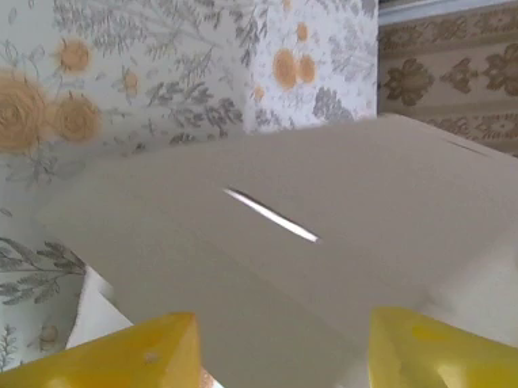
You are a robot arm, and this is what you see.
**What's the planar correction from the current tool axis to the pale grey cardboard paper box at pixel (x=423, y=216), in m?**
0.057 m to the right, 0.048 m down

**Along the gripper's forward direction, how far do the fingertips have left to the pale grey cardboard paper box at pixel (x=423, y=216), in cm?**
11.0 cm

